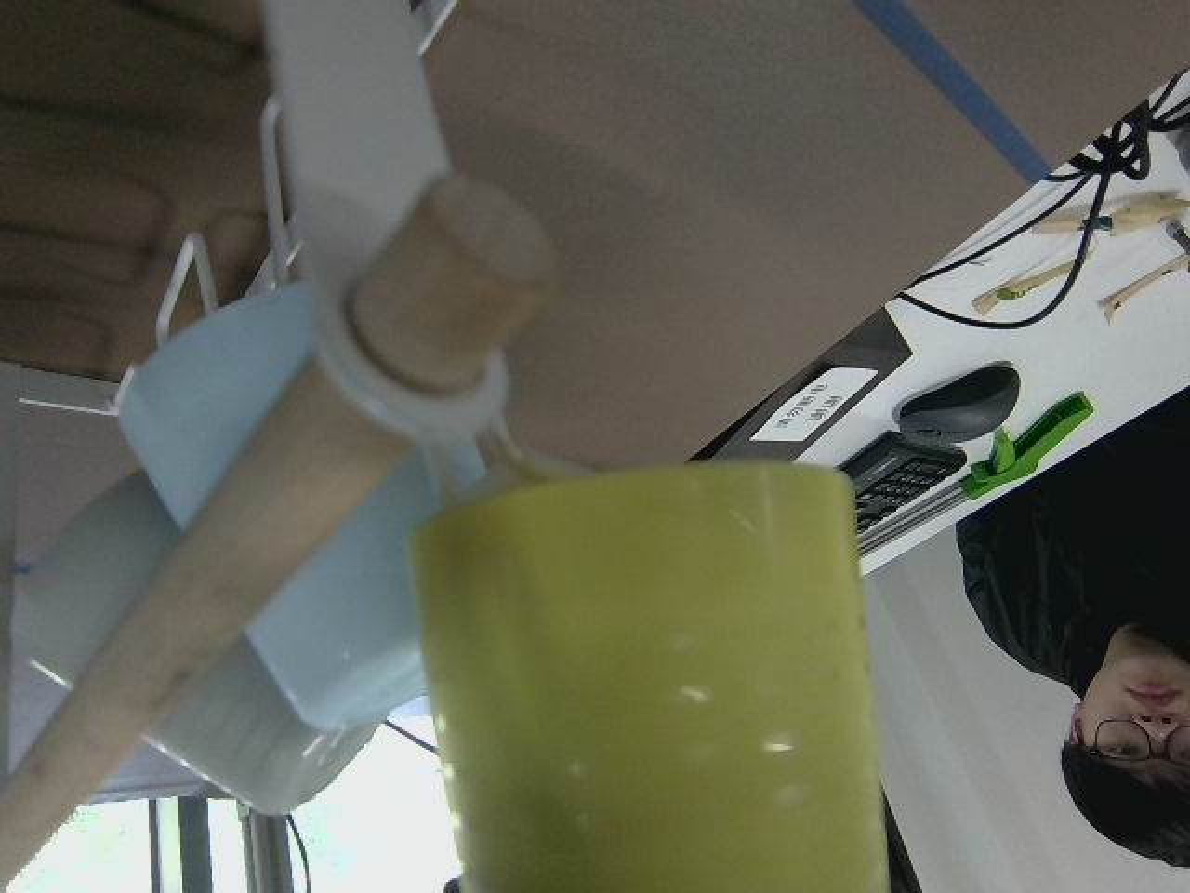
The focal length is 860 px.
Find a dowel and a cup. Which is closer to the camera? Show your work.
Dowel: at (456, 279), depth ≈ 7.0 cm
Cup: at (646, 650), depth ≈ 10.8 cm
Comparison: 7.0 < 10.8
Closer: dowel
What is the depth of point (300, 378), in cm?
8.2
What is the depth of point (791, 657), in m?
0.116
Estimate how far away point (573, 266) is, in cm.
33.2
